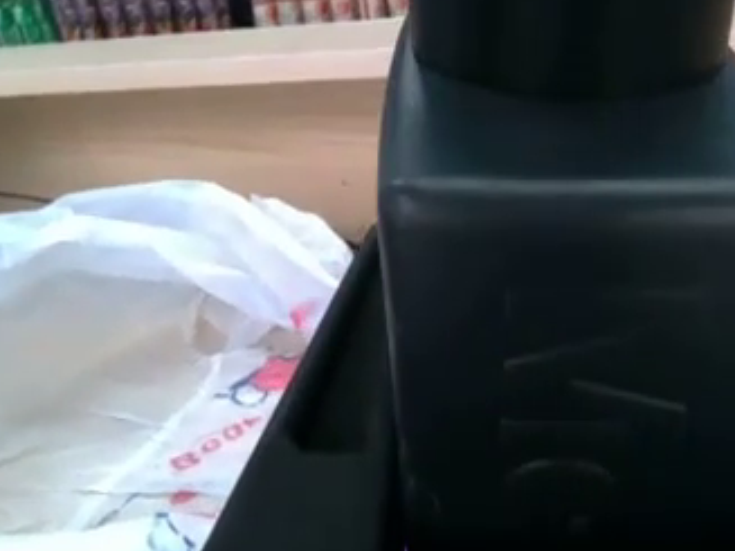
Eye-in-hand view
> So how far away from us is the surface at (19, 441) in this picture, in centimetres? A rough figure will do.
45
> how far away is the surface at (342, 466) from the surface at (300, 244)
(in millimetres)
397
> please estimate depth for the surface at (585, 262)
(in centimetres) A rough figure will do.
5
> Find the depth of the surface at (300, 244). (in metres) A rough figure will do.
0.47
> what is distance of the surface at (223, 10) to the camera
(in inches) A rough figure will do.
79
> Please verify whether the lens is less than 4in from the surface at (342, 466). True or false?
true
